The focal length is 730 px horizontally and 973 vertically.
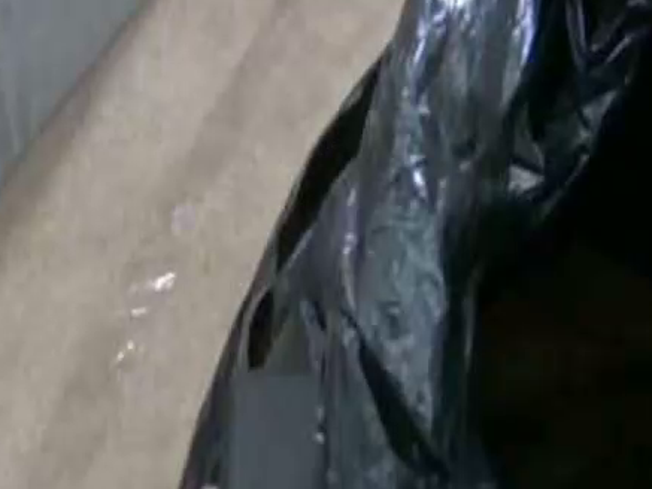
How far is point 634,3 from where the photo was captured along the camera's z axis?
163 millimetres

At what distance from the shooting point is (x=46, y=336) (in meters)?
0.62

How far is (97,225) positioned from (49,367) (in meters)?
0.14

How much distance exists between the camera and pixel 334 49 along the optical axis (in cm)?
91.3

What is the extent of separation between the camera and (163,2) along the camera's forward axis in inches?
36.83

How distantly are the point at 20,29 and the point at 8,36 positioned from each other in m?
0.02

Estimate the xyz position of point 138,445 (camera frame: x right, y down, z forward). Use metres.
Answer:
(-0.150, 0.120, 0.567)

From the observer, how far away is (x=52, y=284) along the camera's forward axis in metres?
0.65

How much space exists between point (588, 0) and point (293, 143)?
65.0 cm

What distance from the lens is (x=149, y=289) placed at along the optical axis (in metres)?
0.66

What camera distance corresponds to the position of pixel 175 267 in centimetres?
68.0

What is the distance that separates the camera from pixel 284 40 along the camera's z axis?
911 mm

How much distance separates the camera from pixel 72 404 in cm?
58.1

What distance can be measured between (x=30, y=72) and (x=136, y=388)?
270 millimetres

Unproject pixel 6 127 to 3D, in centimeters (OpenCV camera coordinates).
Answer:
(-30.1, -8.3, 68.1)

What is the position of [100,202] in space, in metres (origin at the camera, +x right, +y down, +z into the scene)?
(-0.224, -0.031, 0.720)

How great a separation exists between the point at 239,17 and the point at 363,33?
0.15 m

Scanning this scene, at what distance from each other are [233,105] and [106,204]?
18.2 centimetres
